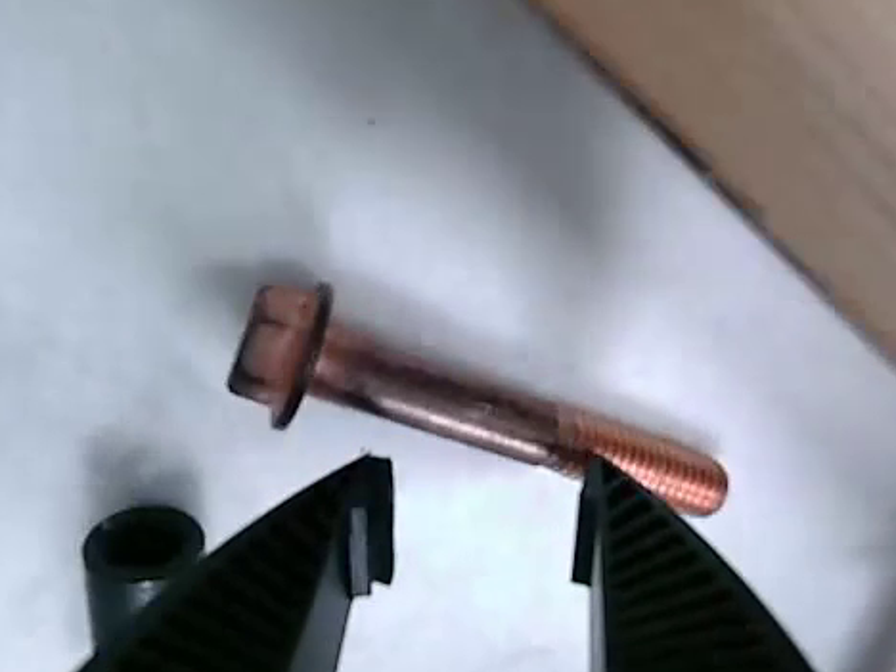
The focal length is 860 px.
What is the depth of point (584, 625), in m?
0.15
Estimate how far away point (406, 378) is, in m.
0.12
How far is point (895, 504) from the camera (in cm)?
13.7
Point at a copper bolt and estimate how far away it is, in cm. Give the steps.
Location: (475, 404)
Edge pixels: (241, 343), (648, 429)
Size in pixels = √((648 - 241)² + (429 - 343)²) = 416 px
Actual size ≈ 6.2 cm
Depth = focal length · actual size / size in pixels = 860 · 6.2 / 416 = 12.8 cm
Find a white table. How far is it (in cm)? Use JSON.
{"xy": [37, 115], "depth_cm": 11.4}
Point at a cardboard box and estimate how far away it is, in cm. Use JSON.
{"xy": [820, 133], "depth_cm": 11.0}
